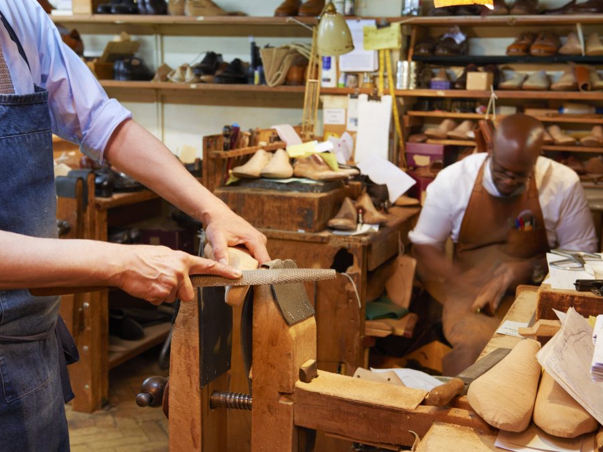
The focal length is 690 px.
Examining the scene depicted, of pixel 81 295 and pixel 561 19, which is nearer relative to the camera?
pixel 81 295

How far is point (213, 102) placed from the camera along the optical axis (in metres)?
6.04

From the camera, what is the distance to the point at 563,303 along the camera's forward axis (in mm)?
1971

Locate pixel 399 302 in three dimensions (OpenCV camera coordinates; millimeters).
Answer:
(534, 419, 3788)

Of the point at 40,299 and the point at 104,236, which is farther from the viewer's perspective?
the point at 104,236

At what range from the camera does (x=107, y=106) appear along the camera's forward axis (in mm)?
1683

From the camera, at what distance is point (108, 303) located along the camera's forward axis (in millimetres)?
4039

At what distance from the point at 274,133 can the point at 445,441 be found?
10.3ft

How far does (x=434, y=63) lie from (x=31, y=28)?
388 cm

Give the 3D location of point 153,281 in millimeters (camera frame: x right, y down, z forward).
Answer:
(-268, 101, 1248)

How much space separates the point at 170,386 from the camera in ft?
4.82

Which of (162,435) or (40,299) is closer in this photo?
(40,299)

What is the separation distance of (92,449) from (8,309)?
226cm

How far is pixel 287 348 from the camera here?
1.39m

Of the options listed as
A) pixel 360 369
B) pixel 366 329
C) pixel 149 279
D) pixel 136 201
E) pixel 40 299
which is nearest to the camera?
pixel 149 279

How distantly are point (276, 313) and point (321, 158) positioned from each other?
2.34 m

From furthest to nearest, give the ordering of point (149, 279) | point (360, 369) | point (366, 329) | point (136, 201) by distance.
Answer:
1. point (136, 201)
2. point (366, 329)
3. point (360, 369)
4. point (149, 279)

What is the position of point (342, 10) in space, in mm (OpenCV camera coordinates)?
(282, -1498, 4818)

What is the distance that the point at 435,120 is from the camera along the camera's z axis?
527 centimetres

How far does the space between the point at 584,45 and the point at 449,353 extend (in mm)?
2570

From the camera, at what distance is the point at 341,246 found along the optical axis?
3.26 m

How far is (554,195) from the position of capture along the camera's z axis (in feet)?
12.1

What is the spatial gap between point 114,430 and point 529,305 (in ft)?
7.55
